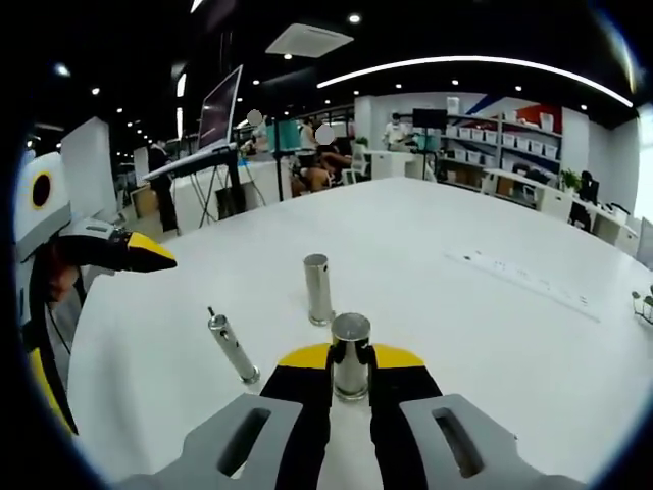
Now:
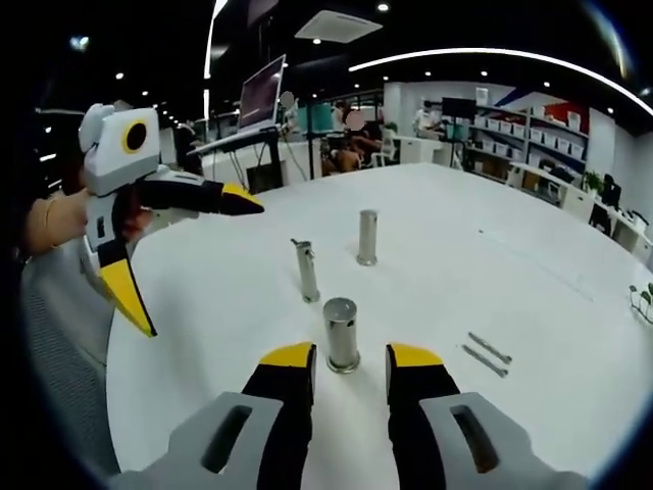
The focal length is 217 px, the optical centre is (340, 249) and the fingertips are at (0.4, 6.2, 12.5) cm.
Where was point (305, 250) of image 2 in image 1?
[220, 330]
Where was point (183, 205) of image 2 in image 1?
[97, 262]
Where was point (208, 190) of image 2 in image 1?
[114, 244]
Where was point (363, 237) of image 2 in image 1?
[313, 290]
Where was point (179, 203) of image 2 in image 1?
[93, 260]
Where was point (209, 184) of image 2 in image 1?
[116, 236]
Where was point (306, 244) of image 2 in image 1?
[222, 321]
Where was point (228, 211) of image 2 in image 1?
[139, 268]
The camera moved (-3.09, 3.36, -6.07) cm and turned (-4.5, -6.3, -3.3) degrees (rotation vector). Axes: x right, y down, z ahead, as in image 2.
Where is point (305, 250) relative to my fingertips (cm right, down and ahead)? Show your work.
In image 1: (220, 330)
Lens distortion: too large to triangulate
Estimated depth ~ 18.1 cm
Right of the camera = (x - centre x) * depth / focal length = (305 - 340) * 18.1 / 217 = -2.9 cm
Down from the camera = (y - centre y) * depth / focal length = (250 - 249) * 18.1 / 217 = 0.1 cm
From the fingertips = (right, down, depth) - fingertips = (-2.9, 0.1, 18.1) - (0.4, 6.2, 12.5) = (-3.3, -6.1, 5.6) cm
If I closed now, would that point be between the fingertips? no
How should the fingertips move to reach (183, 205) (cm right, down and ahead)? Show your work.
In image 1: (97, 262)
Lens distortion: too large to triangulate
Estimated depth ~ 16.7 cm
Right of the camera ~ -15.3 cm
Down from the camera ~ -4.2 cm
From the fingertips = (right, down, depth) - fingertips = (-15.3, -4.2, 16.7) - (0.4, 6.2, 12.5) = (-15.7, -10.4, 4.2) cm
If I closed now, would that point be between the fingertips? no
